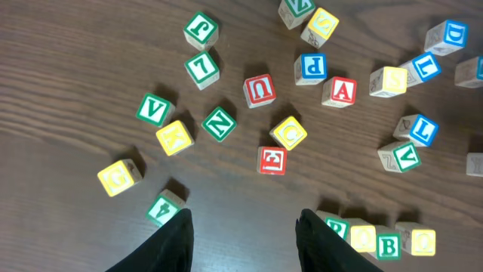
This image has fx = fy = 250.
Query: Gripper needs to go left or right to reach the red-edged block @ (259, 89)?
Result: Right.
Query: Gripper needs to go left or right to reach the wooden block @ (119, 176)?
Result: Left.
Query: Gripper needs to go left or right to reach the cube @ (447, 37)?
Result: Right.
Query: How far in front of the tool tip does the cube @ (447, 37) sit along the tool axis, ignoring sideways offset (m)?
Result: 0.255 metres.
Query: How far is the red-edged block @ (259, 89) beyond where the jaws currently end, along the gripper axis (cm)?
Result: 20.5 centimetres.
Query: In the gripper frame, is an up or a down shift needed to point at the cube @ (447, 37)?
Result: Up.
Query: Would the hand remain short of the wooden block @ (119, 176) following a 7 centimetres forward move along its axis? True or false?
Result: True.
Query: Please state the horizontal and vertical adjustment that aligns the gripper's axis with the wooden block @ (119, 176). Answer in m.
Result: 0.134 metres to the left, then 0.083 metres down.
